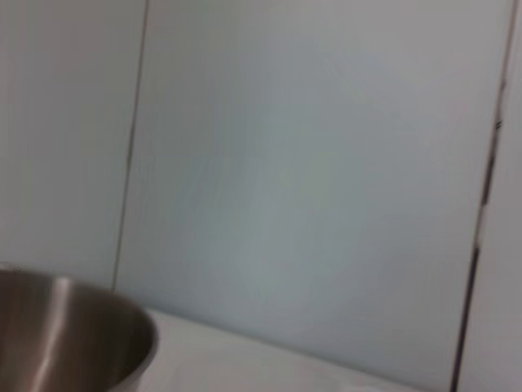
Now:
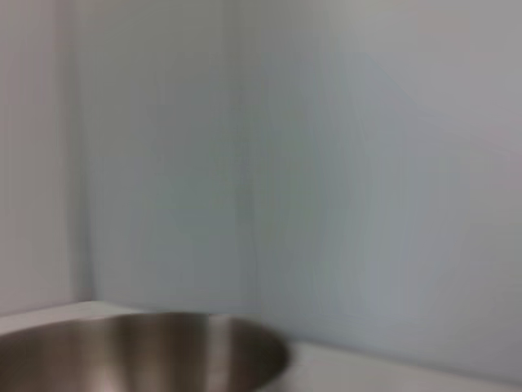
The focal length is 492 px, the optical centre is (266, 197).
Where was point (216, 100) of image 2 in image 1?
[127, 20]
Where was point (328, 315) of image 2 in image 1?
[228, 280]
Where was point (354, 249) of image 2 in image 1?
[266, 211]
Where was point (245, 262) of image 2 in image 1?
[141, 213]
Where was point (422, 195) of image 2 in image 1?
[347, 160]
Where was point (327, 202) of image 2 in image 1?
[243, 156]
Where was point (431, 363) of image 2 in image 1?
[331, 340]
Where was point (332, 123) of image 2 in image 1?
[260, 66]
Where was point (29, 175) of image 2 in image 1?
out of view
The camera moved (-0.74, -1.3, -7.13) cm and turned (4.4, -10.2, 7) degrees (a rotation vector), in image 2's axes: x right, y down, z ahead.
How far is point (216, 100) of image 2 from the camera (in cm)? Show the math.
Same point in image 1: (127, 20)
Lens distortion: small
Without the rotation = (127, 20) rotated by (-4.4, 10.2, -7) degrees = (203, 79)
Disparity in y = 79 - 100 = -21 px
Pixels from centre = 79 - 197 = -118 px
Depth = (focal length · move down - pixels from centre · move ahead) / disparity = (492 · (-1.3) - (-118) · (-7.13)) / (-21) = (-639.6 - 841.34) / (-21) = -1480.94 / (-21) = 70.5 cm
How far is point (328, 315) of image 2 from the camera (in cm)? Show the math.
Same point in image 1: (228, 280)
Lens distortion: small
Without the rotation = (228, 280) rotated by (-4.4, 10.2, -7) degrees = (329, 319)
Disparity in y = 319 - 315 = 4 px, too small to triangulate
Estimated depth ≈ 62.4 cm
